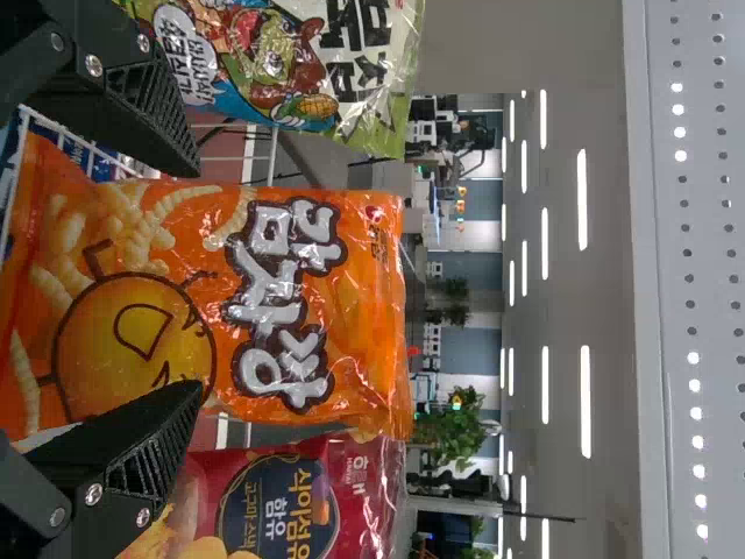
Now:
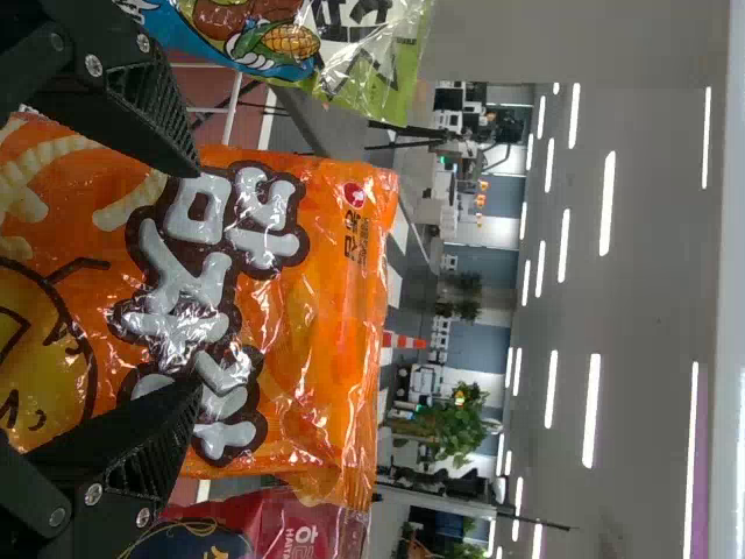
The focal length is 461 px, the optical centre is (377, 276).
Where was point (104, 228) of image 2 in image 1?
[210, 250]
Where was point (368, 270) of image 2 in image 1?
[390, 266]
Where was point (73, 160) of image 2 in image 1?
[186, 205]
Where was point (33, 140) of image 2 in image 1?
[159, 195]
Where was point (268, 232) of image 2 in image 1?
[318, 244]
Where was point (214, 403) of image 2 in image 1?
[296, 367]
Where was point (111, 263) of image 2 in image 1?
[218, 273]
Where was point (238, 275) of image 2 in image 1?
[302, 275]
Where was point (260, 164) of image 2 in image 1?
[306, 198]
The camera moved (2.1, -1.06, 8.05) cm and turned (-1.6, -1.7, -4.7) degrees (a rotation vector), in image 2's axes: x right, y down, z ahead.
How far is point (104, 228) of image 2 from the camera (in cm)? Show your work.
In image 1: (210, 250)
Lens distortion: small
Corrected for the turn = (210, 250) rotated by (1.6, 1.7, 4.7) degrees = (228, 224)
Disparity in x = 228 - 104 = 124 px
Pixels from centre = 228 - 377 = -149 px
Depth = (focal length * move right - pixels from centre * move ahead) / disparity = (461 * 2.1 - (-149) * 8.05) / 124 = (968.1 - (-1199.45)) / 124 = 2167.55 / 124 = 17.5 cm
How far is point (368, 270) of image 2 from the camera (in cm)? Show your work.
In image 1: (390, 266)
Lens distortion: small
Corrected for the turn = (390, 266) rotated by (1.6, 1.7, 4.7) degrees = (405, 255)
Disparity in x = 405 - 368 = 37 px
Pixels from centre = 405 - 377 = 28 px
Depth = (focal length * move right - pixels from centre * move ahead) / disparity = (461 * 2.1 - 28 * 8.05) / 37 = (968.1 - 225.4) / 37 = 742.7 / 37 = 20.1 cm
